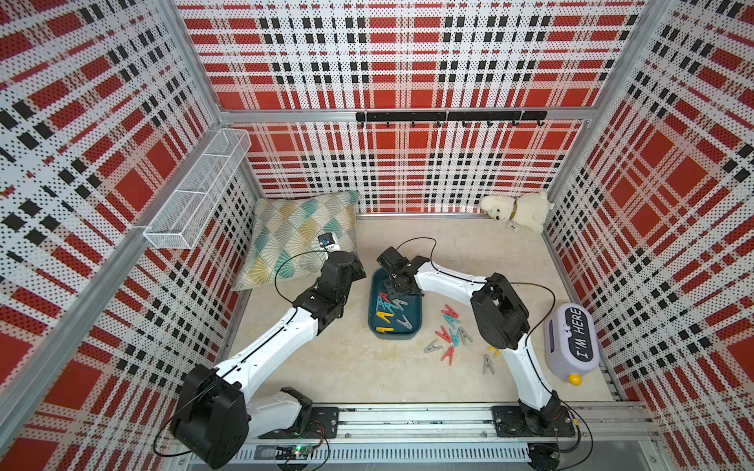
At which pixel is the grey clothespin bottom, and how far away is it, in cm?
(486, 362), 84.8 cm
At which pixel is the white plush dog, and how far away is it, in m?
(530, 212), 1.159 m
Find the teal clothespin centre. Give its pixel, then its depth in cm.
(451, 321), 93.0 cm
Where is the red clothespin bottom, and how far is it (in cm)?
(451, 352), 86.4 cm
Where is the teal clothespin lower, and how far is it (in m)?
(456, 339), 0.897 m
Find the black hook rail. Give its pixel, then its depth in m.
(437, 117), 0.910 m
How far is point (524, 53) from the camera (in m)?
0.800
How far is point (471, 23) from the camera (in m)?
0.745
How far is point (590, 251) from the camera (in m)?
0.984
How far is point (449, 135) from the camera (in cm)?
101.0
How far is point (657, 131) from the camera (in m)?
0.731
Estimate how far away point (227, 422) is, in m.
0.392
